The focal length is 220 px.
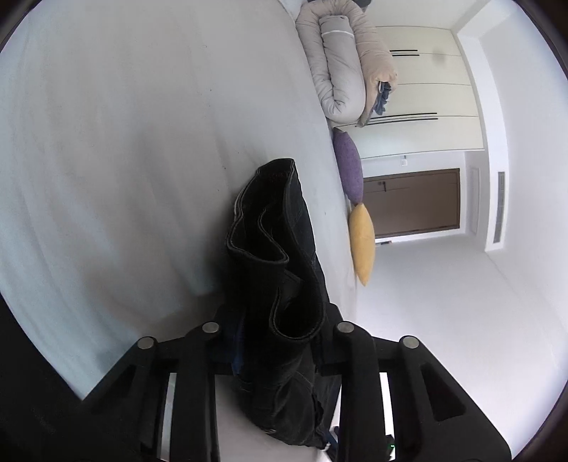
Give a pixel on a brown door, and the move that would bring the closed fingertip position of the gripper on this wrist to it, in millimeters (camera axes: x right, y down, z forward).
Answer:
[415,203], offset (1952, -459, 2551)

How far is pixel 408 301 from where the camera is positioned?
185.7cm

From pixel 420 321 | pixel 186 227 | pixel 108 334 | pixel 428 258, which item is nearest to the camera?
pixel 108 334

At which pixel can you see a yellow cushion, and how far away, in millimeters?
(362,242), 1055 millimeters

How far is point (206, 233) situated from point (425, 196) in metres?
3.281

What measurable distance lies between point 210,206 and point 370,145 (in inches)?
96.23

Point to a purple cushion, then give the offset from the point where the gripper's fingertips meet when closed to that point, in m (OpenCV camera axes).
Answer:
(350,164), offset (0.359, -0.381, 0.900)

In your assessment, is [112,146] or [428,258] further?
[428,258]

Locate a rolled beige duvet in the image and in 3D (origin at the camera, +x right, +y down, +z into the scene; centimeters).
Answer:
[341, 64], at (26.5, -71.4, 70.5)

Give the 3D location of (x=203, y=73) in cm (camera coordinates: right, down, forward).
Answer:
(-7.0, -14.8, 15.7)

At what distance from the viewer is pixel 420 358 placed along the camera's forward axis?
0.058 meters

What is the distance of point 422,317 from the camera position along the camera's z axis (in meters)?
1.599

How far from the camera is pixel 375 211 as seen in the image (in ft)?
9.634

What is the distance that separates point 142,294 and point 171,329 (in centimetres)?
3.1

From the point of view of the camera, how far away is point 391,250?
2840mm

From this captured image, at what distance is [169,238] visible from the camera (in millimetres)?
125

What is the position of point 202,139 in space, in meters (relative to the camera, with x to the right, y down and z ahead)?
(-0.062, -0.076, 0.160)

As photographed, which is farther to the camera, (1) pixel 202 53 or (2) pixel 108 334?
(1) pixel 202 53

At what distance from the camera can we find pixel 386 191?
2.766m

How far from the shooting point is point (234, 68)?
209mm

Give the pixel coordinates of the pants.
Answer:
[270, 231]
